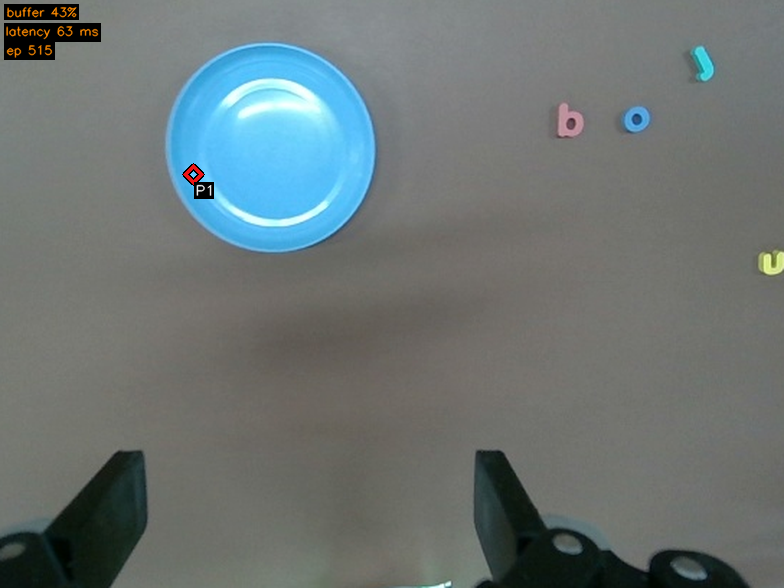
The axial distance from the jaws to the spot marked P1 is 15.4 inches.
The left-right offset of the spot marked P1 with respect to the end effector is 5.5 inches left.
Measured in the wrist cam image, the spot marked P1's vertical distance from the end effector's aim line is 4.1 inches up.
